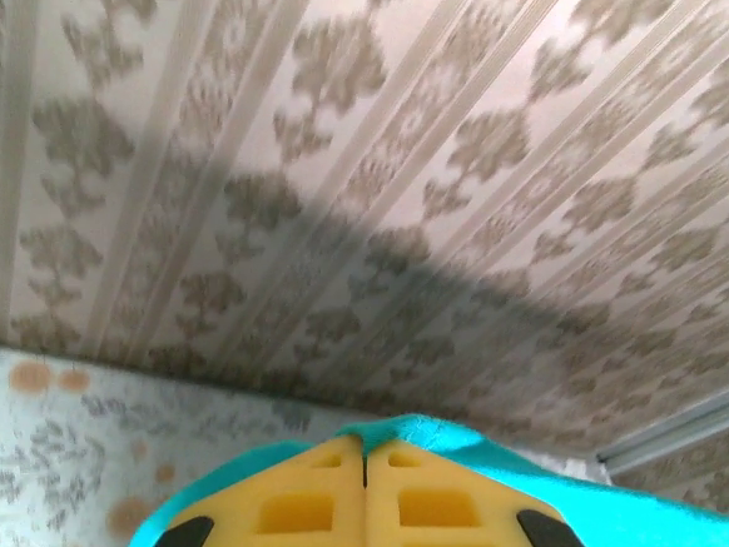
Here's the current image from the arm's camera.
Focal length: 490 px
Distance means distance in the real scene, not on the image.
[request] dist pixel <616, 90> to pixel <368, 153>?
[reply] 7.6 inches
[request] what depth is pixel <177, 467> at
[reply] 20.7 inches
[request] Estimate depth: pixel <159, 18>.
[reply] 11.9 inches
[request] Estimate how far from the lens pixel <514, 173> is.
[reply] 16.6 inches
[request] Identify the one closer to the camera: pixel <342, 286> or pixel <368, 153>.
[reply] pixel <368, 153>
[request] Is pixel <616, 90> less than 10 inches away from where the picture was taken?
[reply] no
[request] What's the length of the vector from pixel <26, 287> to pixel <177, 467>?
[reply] 9.6 inches
